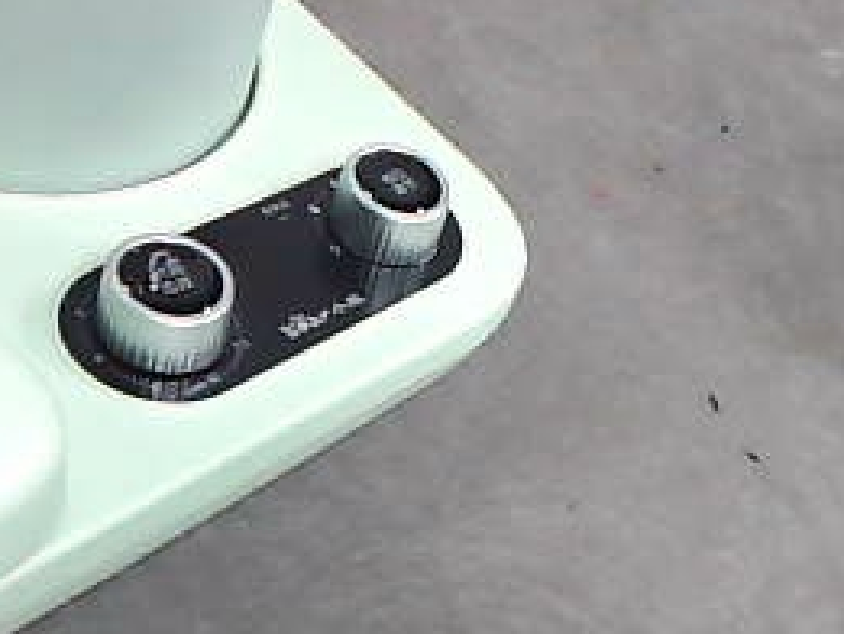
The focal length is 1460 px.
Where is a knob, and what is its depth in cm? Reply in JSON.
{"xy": [169, 289], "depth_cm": 38.4}
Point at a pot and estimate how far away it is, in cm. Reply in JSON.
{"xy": [17, 37], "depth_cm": 36.4}
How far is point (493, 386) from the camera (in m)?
0.507
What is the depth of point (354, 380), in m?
0.413
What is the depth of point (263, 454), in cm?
39.5
